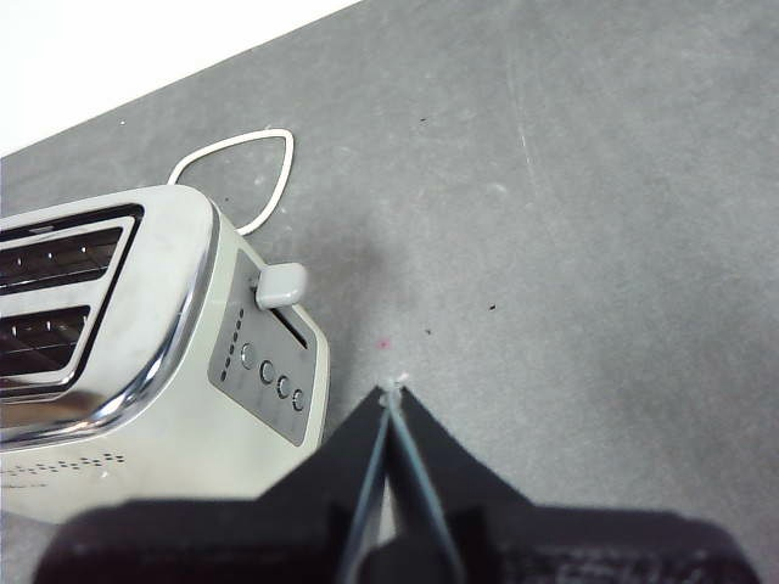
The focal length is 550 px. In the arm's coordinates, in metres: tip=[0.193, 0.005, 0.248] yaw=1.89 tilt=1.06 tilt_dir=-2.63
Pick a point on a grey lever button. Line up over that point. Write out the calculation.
Grey lever button: pixel (280, 285)
Where the gripper would land: (524, 580)
Error right in the image ≈ -0.104 m
Error up in the image ≈ 0.132 m
Image right, in the arm's axes = (cos(yaw), sin(yaw)) = (cos(1.89), sin(1.89)) = (-0.314, 0.949)
Image up, in the arm's axes = (-sin(yaw), cos(yaw)) = (-0.949, -0.314)
Move = error right × image right + error up × image up = -0.104 × (-0.314, 0.949) + 0.132 × (-0.949, -0.314) = (-0.093, -0.140) m
New position = tip + move = (0.193, 0.005) + (-0.093, -0.140) = (0.100, -0.135) m
Length of the move = √((-0.093)² + (-0.140)²) = 0.168 m
Lined up before the move (within 0.02 m)? 0.168 ≥ 0.02, so no
